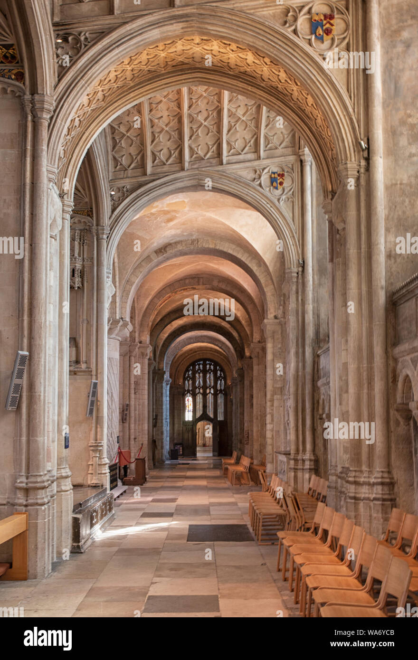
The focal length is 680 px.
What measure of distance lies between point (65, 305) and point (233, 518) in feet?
19.9

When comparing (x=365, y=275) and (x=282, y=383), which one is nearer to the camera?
(x=365, y=275)

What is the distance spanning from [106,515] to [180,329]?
22.5 m

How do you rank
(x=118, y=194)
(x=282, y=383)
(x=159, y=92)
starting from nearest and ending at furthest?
1. (x=159, y=92)
2. (x=118, y=194)
3. (x=282, y=383)

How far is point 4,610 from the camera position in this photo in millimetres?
6637

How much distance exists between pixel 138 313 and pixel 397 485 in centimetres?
1757

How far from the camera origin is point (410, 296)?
7.70 metres

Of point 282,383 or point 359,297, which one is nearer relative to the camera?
point 359,297

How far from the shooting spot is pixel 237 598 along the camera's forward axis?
718 cm

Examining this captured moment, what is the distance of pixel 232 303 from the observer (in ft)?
95.8

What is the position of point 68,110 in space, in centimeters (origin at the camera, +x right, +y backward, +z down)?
(-192, -923, -299)

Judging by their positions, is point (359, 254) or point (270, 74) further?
point (270, 74)

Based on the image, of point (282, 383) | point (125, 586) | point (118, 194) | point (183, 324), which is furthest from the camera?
point (183, 324)

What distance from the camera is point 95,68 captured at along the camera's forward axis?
31.0 ft

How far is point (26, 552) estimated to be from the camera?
8023mm

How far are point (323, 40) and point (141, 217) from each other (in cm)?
962

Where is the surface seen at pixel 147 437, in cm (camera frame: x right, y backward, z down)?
(-235, -2602, 412)

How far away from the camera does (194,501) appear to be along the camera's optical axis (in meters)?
16.8

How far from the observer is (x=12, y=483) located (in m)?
8.21

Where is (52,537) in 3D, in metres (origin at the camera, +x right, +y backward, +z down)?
(-2.00, -8.65, 2.65)

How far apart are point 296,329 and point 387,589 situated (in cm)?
1063

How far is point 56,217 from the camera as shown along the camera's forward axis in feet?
30.3

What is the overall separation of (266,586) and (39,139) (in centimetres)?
614
